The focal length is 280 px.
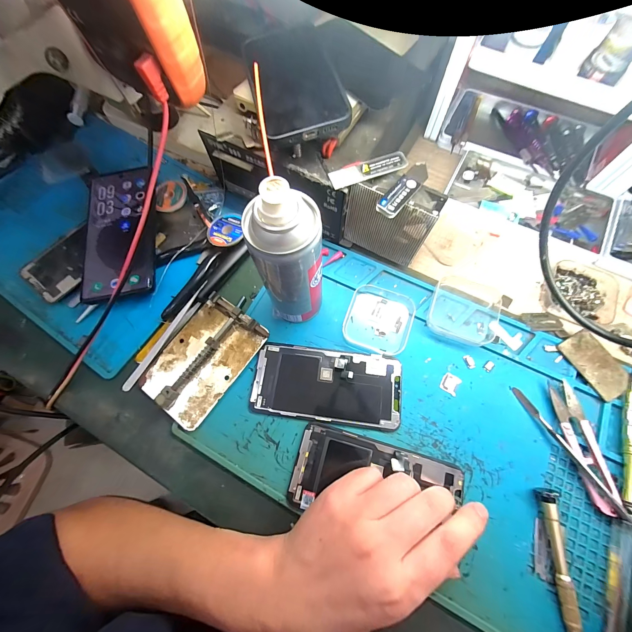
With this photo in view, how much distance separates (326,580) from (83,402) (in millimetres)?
262

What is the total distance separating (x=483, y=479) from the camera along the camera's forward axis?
236mm

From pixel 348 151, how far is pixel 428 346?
0.202m

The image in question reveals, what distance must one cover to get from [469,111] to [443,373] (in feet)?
1.217

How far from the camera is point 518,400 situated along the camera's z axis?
25.6cm

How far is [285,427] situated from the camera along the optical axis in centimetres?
25.4

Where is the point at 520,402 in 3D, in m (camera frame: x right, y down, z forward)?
(0.189, 0.080, 0.256)

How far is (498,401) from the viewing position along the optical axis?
257mm

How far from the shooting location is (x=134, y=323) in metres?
0.289

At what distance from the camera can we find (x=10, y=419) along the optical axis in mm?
982

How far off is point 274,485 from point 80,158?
0.460 m

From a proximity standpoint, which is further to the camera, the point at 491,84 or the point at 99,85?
the point at 491,84

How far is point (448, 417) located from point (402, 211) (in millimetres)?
201

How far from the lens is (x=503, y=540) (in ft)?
0.724

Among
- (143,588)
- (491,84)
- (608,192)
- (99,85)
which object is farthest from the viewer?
(491,84)

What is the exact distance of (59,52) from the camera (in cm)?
24.0

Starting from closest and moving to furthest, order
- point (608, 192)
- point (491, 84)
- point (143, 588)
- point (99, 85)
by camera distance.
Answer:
point (143, 588), point (99, 85), point (608, 192), point (491, 84)

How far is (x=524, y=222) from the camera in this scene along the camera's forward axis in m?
0.325

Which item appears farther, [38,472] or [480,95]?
[38,472]

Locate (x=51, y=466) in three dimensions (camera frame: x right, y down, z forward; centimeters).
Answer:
(-87.5, 49.8, 91.6)

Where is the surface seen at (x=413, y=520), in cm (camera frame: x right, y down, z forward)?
(6.3, 13.2, 17.9)

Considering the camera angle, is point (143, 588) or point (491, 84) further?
point (491, 84)

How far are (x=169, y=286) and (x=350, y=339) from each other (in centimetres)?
20.1
